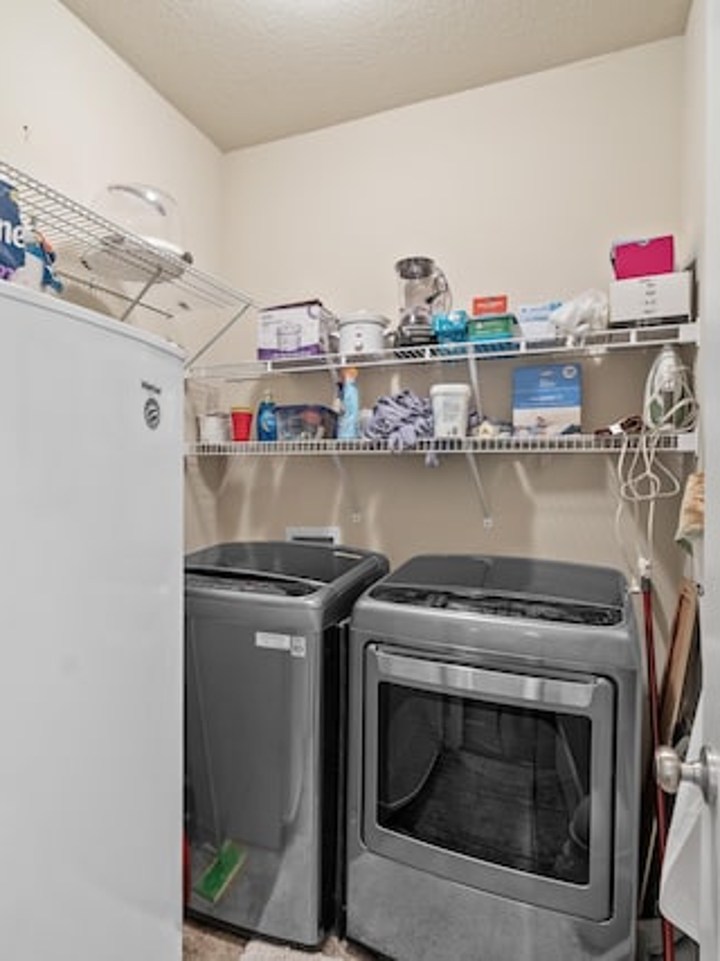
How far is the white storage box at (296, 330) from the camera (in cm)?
197.5
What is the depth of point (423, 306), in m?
1.950
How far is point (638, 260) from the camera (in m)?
1.631
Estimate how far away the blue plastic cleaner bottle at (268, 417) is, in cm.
205.7
